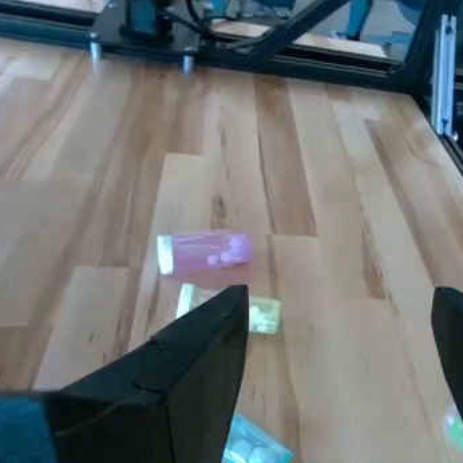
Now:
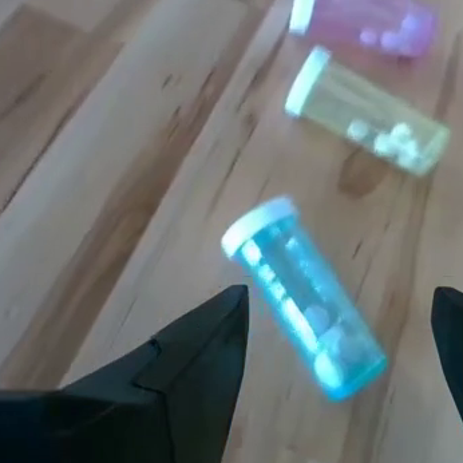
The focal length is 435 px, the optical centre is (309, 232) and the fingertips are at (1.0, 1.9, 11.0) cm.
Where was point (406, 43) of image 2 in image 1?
[237, 255]
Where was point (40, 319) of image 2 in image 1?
out of view
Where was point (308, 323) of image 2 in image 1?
[238, 452]
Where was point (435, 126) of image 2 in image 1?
[270, 301]
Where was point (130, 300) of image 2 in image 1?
out of view
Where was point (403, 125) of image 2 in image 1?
[252, 307]
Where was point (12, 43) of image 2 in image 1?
out of view
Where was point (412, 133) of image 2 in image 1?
[259, 310]
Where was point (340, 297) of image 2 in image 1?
[253, 428]
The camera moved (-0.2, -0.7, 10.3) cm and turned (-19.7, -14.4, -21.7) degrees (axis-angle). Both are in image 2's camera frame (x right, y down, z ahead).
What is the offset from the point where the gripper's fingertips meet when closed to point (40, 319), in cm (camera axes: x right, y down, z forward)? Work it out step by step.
Same point in image 1: out of view, so can't triangulate
Depth by eye ≈ 13.1 cm
Right of the camera = (x − centre x) × depth ÷ focal length = (40 − 309) × 13.1 ÷ 435 = -8.1 cm
Down from the camera = (y − centre y) × depth ÷ focal length = (319 − 232) × 13.1 ÷ 435 = 2.6 cm
Offset = (right, down, depth) − fingertips = (-8.1, 2.6, 13.1) − (1.0, 1.9, 11.0) = (-9.1, 0.7, 2.1) cm
Between the fingers? no
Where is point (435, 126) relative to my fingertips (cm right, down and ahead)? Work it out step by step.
Same point in image 1: (270, 301)
Lens distortion: small
With the camera's turn undone = (270, 301) rotated by (19.7, 14.4, 21.7) degrees = (384, 154)
Parallax in x = 384 − 435 = -51 px
Pixels from centre = 384 − 309 = 75 px
Depth = (focal length × move right − pixels from centre × move ahead) ÷ parallax = (435 × (-0.2) − 75 × 10.3) ÷ (-51) = (-87 − 772.5) ÷ (-51) = -859.5 ÷ (-51) = 16.9 cm
Right of the camera = (x − centre x) × depth ÷ focal length = (435 − 309) × 16.9 ÷ 435 = 4.9 cm
Down from the camera = (y − centre y) × depth ÷ focal length = (126 − 232) × 16.9 ÷ 435 = -4.1 cm
Offset = (right, down, depth) − fingertips = (4.9, -4.1, 16.9) − (1.0, 1.9, 11.0) = (3.9, -6.0, 5.9) cm
Between the fingers? no
